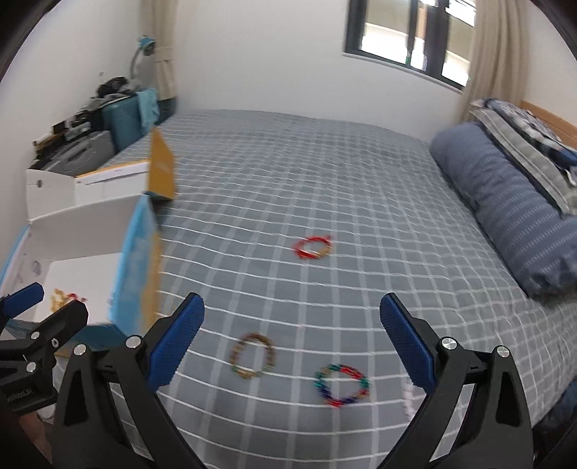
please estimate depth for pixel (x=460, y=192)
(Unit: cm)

69.8 cm

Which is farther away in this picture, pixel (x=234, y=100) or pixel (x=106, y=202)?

Pixel (x=234, y=100)

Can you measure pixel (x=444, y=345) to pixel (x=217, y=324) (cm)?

28.1 cm

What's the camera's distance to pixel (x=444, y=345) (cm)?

6.1 cm

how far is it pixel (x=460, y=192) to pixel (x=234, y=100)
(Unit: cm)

121.6 cm

